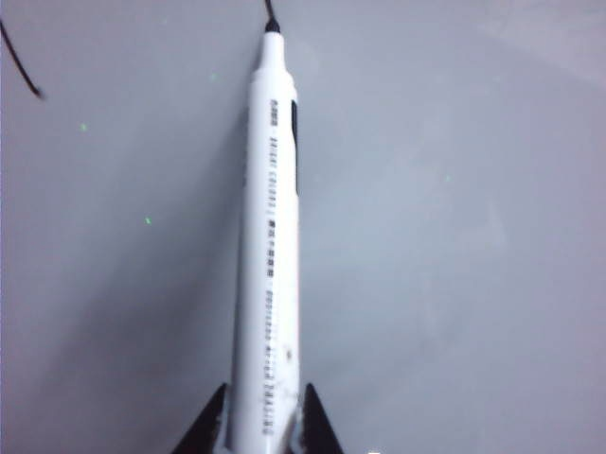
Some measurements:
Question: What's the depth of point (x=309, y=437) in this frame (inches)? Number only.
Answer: 3.2

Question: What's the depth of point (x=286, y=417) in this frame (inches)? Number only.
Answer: 3.2

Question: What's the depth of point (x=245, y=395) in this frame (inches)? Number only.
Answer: 3.3

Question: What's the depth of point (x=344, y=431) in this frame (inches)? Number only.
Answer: 9.1

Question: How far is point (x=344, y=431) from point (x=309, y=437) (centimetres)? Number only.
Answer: 16.9

